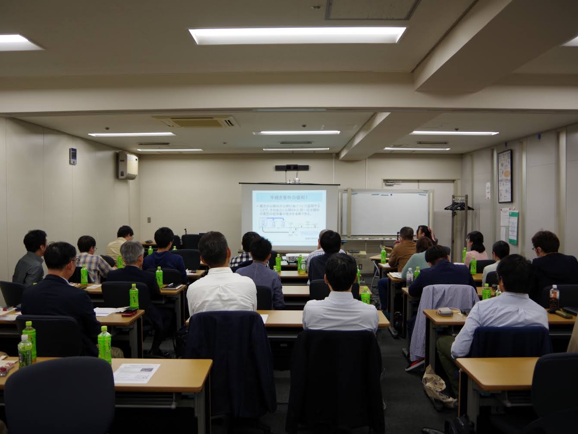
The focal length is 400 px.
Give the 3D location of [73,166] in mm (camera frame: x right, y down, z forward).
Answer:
(-3898, -904, 7272)

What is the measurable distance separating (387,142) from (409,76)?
9.81 feet

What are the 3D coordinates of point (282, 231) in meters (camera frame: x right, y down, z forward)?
(-0.14, 0.32, 8.48)

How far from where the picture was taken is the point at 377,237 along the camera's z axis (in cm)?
950

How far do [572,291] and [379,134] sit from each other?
141 inches

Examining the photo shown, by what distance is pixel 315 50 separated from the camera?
3.45 metres

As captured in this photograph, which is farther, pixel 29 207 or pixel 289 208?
pixel 289 208

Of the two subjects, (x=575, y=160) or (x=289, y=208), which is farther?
(x=289, y=208)

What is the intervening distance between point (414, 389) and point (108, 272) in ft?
10.4

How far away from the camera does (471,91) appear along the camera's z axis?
4013 millimetres

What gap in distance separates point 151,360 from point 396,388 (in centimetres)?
224

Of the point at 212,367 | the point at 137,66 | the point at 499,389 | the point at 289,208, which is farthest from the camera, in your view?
the point at 289,208

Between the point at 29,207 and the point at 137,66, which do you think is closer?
the point at 137,66

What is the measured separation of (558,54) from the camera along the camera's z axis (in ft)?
11.4

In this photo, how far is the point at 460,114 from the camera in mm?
5563

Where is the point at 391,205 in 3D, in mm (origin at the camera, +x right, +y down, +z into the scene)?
(2413, -270, 9449)

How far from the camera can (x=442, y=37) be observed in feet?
10.5

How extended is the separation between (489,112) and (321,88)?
70.9 inches

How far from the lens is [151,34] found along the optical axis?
10.2 ft

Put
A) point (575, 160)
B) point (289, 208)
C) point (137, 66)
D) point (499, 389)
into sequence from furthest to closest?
point (289, 208) → point (575, 160) → point (137, 66) → point (499, 389)

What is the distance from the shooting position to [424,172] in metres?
10.0

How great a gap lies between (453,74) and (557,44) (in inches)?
33.6

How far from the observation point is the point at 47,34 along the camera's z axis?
3.10 m
